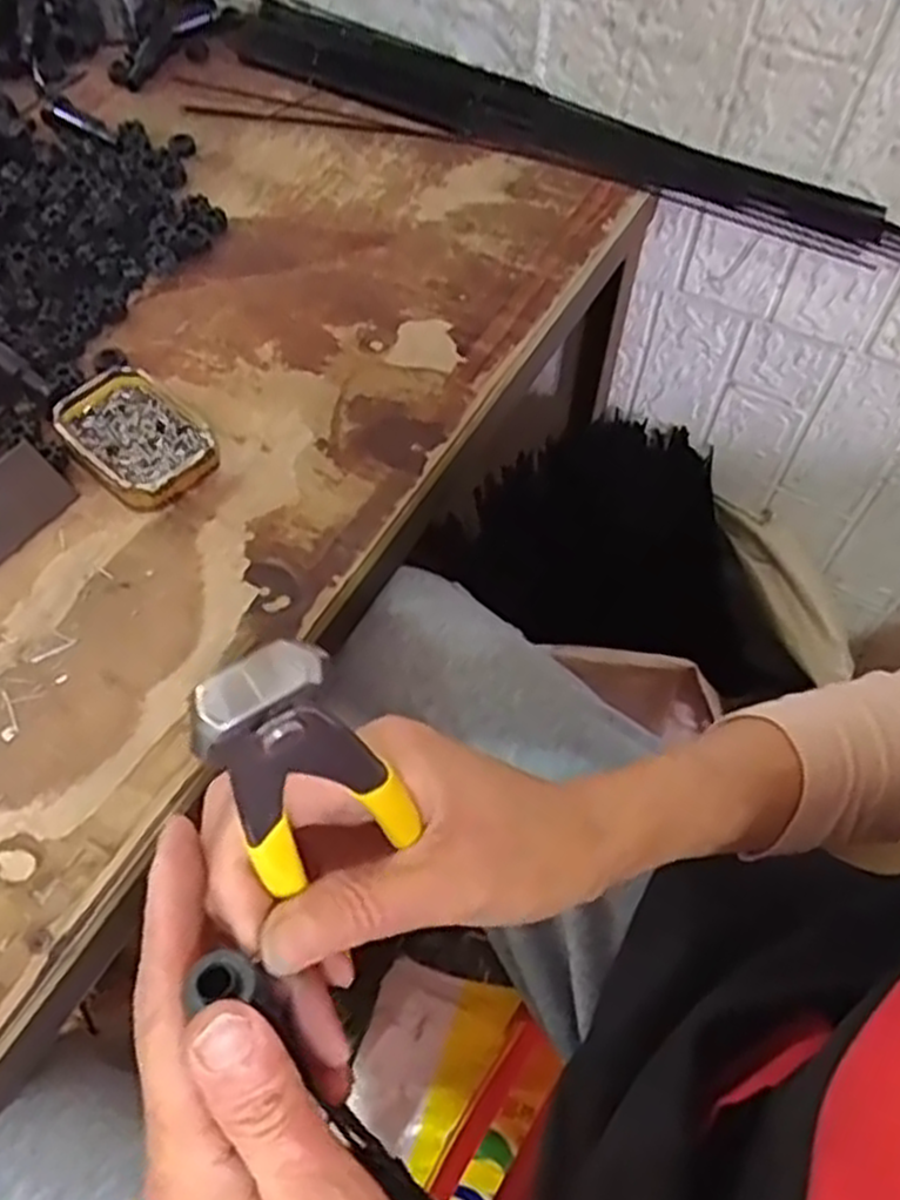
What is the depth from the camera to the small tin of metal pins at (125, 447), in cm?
49.7
